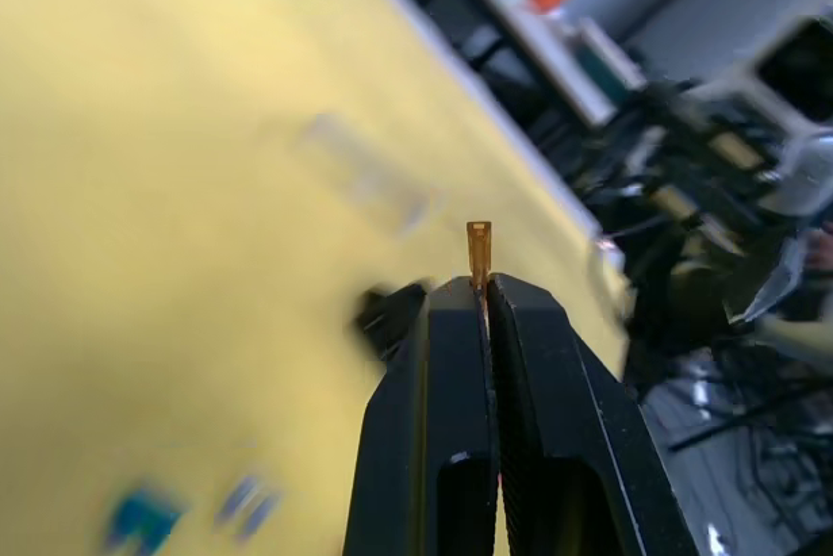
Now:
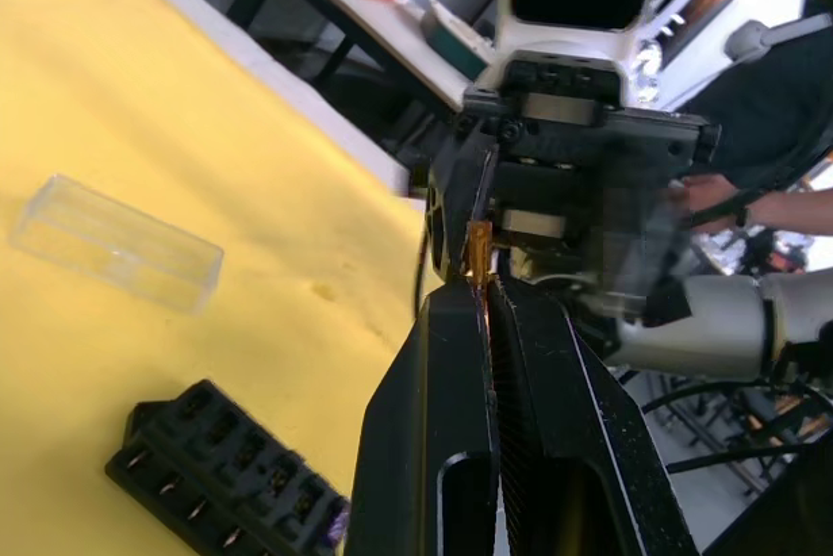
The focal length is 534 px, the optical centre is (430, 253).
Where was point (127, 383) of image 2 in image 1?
[358, 274]
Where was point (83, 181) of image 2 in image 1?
[331, 121]
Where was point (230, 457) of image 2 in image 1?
hidden
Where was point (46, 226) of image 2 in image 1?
[311, 148]
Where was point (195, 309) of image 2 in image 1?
[402, 235]
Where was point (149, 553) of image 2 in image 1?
[372, 394]
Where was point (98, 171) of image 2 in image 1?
[339, 116]
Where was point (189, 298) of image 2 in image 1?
[399, 226]
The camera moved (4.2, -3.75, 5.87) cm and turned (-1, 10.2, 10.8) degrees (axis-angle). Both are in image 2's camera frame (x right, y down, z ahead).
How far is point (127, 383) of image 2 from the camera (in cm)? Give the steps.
Match in image 1: (358, 274)
Lens distortion: small
Corrected for the turn = (358, 274) rotated by (1, -10.2, -10.8) degrees = (263, 288)
Shift in x = 263 - 127 = 136 px
Pixels from centre = 263 - 430 = -167 px
Depth = (focal length * move right - pixels from centre * move ahead) / shift = (534 * 4.2 - (-167) * 5.87) / 136 = (2242.8 - (-980.29)) / 136 = 3223.09 / 136 = 23.7 cm
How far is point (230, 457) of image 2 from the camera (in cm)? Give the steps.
Match in image 1: hidden, so can't triangulate
Depth by eye ≈ 20.6 cm
